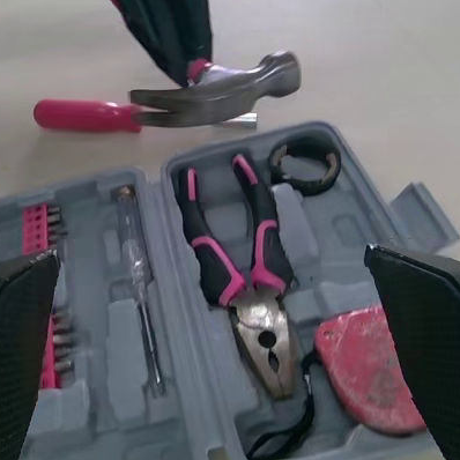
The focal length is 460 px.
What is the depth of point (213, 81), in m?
0.244
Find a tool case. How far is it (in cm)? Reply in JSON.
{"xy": [104, 437], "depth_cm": 21.6}
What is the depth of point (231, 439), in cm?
19.5
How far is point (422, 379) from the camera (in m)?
0.081
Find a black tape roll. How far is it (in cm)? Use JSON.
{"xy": [314, 148], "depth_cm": 29.2}
